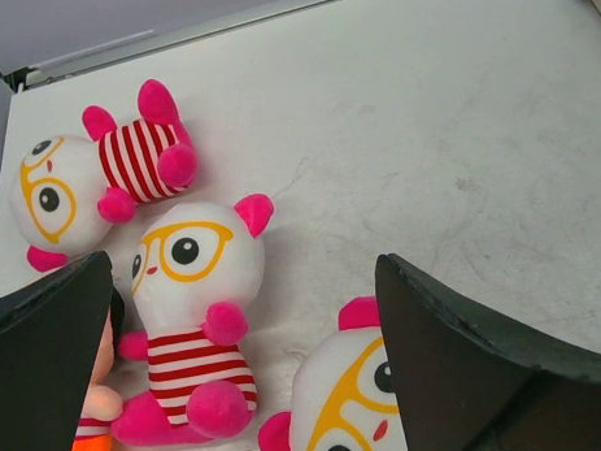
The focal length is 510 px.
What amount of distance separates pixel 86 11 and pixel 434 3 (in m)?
0.396

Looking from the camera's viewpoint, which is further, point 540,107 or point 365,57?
point 365,57

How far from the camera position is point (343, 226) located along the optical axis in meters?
0.453

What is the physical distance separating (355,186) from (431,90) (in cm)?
12.4

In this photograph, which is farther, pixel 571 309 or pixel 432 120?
pixel 432 120

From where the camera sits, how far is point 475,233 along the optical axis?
42.8 centimetres

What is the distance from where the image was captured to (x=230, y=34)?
57.8cm

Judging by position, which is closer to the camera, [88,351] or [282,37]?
[88,351]

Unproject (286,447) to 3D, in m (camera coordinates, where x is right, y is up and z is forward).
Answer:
(-0.010, -0.149, 0.349)

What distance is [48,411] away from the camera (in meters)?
0.104

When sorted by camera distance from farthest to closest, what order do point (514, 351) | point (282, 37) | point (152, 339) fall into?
point (282, 37) > point (152, 339) > point (514, 351)

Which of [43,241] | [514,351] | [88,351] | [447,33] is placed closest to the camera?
[514,351]

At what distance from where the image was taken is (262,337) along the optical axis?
426 mm

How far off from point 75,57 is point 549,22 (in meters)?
0.544

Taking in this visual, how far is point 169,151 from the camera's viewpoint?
0.428 m

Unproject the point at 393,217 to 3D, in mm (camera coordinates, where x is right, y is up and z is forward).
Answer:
(80, 7, 448)

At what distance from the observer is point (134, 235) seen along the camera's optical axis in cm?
48.5

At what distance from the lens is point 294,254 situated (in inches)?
17.75

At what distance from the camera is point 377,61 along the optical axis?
0.520 metres

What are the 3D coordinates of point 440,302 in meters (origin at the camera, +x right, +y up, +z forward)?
(0.028, -0.015, 0.106)

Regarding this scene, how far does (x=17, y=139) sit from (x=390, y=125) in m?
0.427

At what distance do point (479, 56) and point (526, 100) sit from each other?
66mm

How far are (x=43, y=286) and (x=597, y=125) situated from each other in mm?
468
